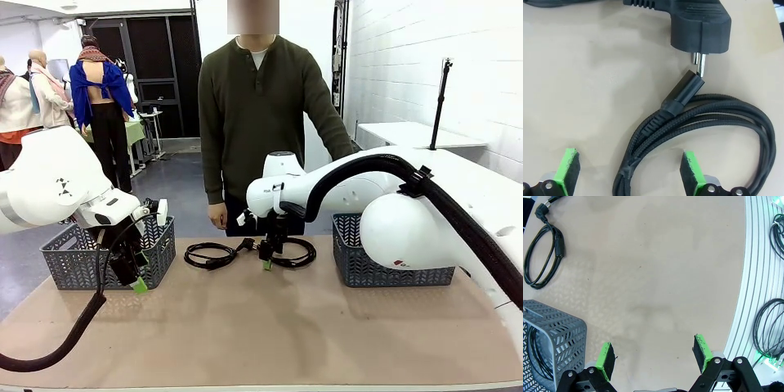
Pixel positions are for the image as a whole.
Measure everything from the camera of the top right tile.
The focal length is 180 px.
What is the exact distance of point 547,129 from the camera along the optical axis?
0.127 metres

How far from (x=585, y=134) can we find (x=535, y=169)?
2.67 inches

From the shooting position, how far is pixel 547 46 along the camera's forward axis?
11.2cm

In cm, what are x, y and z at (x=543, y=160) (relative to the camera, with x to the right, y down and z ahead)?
(-9.6, 5.5, 13.4)

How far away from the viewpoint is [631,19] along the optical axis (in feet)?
0.379

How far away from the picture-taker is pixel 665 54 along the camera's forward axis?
0.125 metres

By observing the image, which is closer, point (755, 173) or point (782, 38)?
point (782, 38)

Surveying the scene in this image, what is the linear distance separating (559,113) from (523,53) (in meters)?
0.055

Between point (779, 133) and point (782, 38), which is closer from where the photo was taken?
point (782, 38)

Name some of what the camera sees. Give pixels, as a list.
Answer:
- braided cable [711,123]

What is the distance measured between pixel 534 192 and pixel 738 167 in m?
0.176

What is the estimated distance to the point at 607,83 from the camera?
0.125 m

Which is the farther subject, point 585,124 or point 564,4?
point 585,124

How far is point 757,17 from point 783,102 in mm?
86

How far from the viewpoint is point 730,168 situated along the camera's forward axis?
160 mm

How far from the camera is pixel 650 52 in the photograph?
123mm

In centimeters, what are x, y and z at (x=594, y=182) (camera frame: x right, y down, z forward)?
(-5.2, 7.5, 14.5)

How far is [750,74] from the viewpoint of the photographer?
137mm
